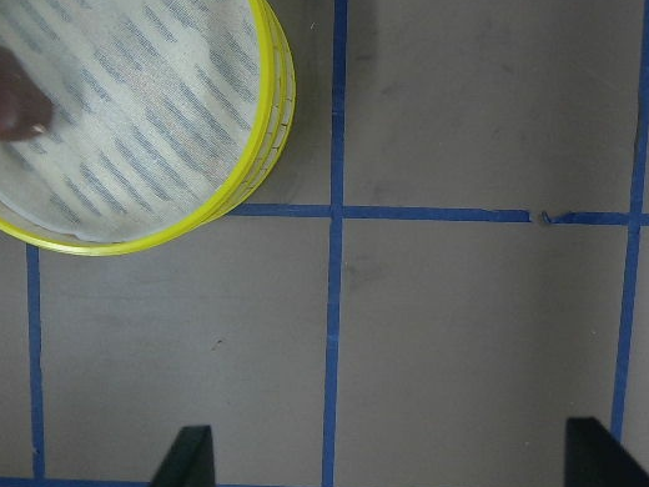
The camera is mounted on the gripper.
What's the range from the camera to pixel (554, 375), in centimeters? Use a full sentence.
In this image, the depth of pixel (554, 375) is roughly 47.3 cm.
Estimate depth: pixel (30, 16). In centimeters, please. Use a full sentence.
Pixel (30, 16) has a depth from the camera of 36.2 cm.
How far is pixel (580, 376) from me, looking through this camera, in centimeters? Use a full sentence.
Pixel (580, 376) lies at roughly 47.2 cm from the camera.
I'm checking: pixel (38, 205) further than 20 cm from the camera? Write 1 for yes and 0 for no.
1
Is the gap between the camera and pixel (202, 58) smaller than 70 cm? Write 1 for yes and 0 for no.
1
